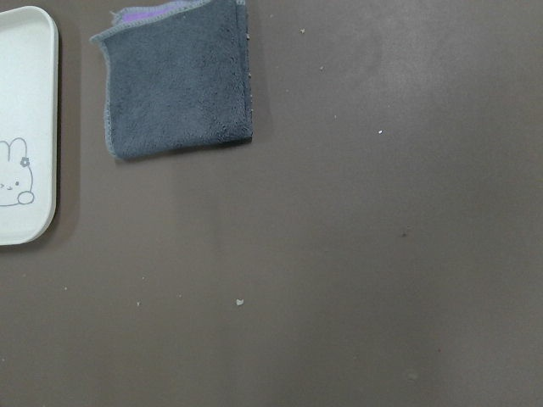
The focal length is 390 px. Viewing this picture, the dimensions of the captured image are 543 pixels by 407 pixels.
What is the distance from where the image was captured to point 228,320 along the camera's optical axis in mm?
298

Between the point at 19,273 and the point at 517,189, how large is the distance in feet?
1.33

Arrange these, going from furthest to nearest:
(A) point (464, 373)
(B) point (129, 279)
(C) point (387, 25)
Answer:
(B) point (129, 279) > (C) point (387, 25) > (A) point (464, 373)

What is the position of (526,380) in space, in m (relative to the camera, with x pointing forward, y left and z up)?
(0.244, -0.159, -0.112)

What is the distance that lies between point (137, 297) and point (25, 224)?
0.13 metres

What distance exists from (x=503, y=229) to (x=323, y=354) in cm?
14.8

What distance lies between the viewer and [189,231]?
314 millimetres

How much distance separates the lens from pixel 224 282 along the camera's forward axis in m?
0.30

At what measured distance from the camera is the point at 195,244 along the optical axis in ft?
1.02

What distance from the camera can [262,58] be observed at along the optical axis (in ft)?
1.03

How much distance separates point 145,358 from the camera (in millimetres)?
311

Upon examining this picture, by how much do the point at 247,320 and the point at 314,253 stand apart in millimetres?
72

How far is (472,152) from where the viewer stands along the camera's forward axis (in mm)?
267

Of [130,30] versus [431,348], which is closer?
[431,348]

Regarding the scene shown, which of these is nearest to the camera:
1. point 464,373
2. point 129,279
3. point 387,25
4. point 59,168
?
point 464,373

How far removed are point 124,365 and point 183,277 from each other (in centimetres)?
8.7

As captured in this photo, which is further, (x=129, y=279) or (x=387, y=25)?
(x=129, y=279)

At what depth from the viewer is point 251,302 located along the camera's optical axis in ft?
0.97

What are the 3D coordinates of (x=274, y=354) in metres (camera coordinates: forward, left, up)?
(0.286, -0.001, -0.111)

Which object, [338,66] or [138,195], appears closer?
[338,66]

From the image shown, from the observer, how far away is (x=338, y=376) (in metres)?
0.27

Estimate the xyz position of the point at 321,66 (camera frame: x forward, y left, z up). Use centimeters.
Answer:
(30.1, -3.8, 10.4)

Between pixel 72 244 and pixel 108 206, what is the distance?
47 millimetres
